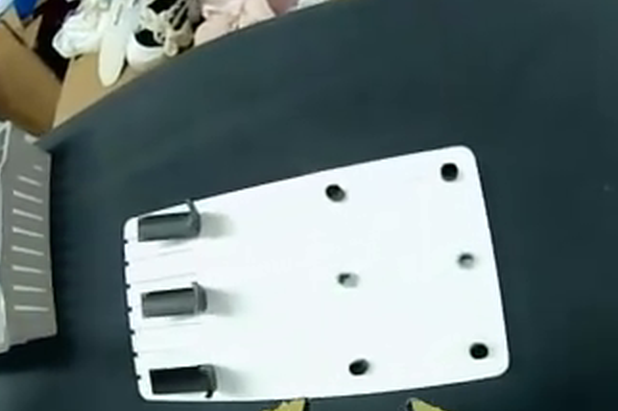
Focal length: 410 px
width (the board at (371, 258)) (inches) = 6.3
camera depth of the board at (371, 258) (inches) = 10.8
